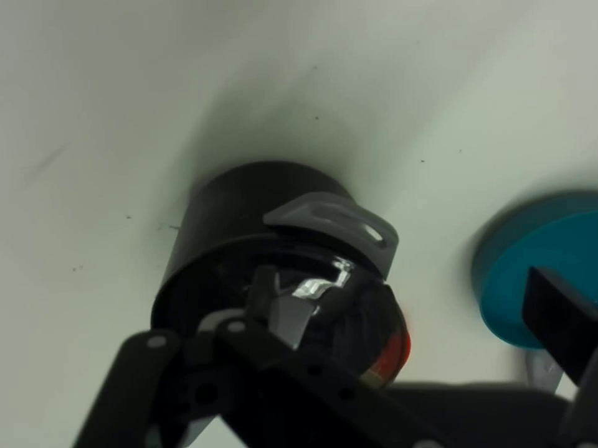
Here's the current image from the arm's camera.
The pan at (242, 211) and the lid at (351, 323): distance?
7.2cm
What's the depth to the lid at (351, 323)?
21.1cm
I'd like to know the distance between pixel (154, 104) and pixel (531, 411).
22.0cm
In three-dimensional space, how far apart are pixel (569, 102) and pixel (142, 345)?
24.4cm
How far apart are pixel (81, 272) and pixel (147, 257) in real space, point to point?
4.7cm
